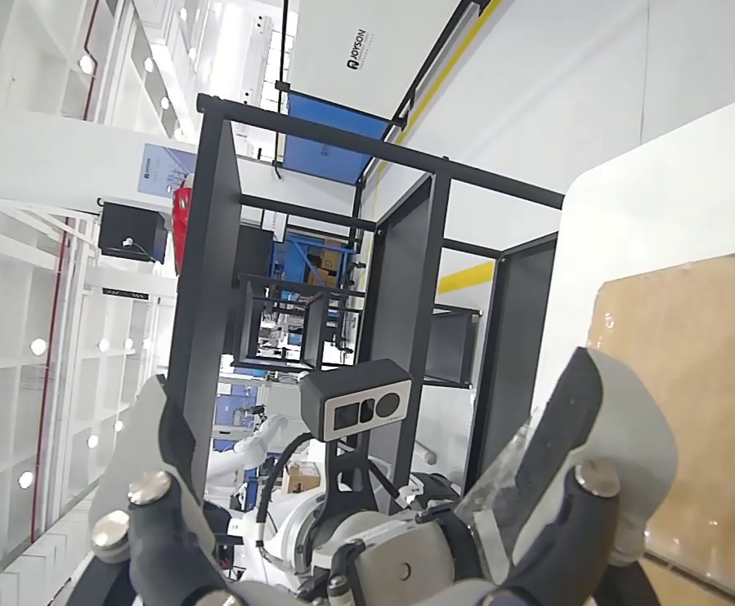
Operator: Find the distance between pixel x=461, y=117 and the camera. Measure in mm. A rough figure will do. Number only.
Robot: 2473
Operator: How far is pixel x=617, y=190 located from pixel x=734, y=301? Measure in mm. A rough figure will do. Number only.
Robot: 323
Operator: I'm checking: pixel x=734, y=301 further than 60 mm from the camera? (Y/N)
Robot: Y
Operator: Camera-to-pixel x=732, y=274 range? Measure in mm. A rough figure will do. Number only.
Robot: 136
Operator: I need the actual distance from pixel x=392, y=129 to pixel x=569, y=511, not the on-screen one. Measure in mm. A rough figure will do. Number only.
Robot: 3756
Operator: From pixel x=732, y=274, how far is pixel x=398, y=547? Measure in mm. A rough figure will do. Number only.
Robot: 194
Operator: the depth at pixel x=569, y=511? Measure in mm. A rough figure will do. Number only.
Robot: 65
